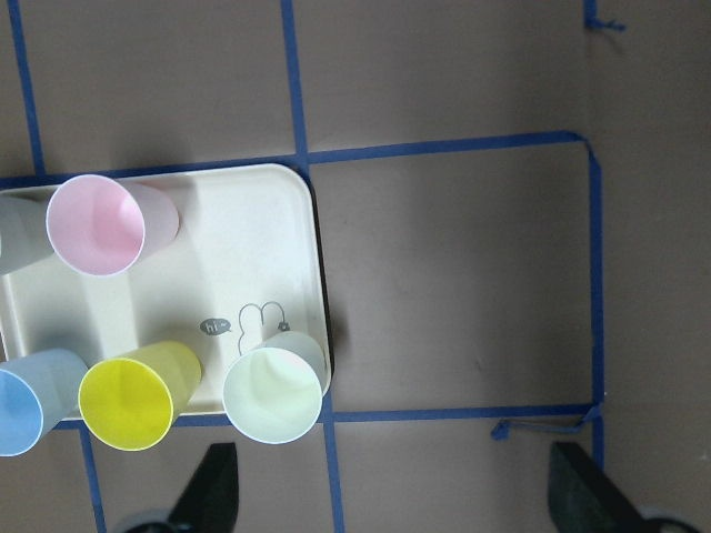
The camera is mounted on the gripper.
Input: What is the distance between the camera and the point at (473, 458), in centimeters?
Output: Depth: 47.0cm.
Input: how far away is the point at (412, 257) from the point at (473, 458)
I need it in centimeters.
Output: It comes to 19.4cm.
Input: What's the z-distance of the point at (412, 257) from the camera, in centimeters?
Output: Its depth is about 44.5cm.
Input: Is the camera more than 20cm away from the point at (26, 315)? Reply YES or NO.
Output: YES
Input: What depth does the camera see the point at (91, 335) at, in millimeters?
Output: Approximately 481mm.
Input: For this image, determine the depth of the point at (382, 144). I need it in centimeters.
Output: It's 43.2cm away.
